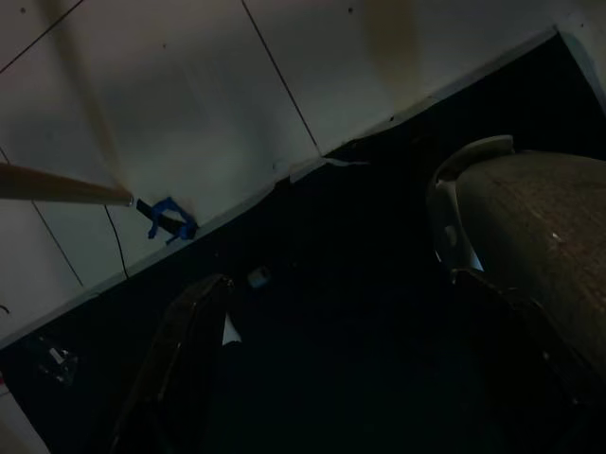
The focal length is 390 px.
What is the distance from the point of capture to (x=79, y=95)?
0.653 m

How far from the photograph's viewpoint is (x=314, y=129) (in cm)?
59.0

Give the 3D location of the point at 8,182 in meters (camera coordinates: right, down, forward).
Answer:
(-0.330, -0.049, 0.426)

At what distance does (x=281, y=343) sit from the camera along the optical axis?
605 millimetres

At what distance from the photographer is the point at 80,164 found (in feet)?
2.218

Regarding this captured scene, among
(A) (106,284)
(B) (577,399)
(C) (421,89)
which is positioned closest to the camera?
(B) (577,399)

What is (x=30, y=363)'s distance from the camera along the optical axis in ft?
2.509

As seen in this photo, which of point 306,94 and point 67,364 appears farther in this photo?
point 67,364

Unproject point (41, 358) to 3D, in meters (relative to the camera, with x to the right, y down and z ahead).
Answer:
(-0.523, 0.263, 0.757)

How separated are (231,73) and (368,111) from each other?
0.224 m

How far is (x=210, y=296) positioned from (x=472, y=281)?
0.225 feet

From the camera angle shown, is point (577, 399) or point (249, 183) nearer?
point (577, 399)

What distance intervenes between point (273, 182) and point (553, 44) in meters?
0.431

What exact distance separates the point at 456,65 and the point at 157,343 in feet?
1.906

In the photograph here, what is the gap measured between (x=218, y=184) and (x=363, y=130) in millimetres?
246

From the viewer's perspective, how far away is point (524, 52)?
52.2cm

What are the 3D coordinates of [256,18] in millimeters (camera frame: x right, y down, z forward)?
(-77, -318, 587)

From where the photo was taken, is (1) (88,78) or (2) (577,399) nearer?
(2) (577,399)

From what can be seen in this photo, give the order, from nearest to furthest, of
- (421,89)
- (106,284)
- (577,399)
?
(577,399), (421,89), (106,284)

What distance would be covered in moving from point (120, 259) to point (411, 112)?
21.62 inches

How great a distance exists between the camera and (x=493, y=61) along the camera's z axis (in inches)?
20.93

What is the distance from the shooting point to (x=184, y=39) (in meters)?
0.605

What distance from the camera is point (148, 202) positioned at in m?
0.662
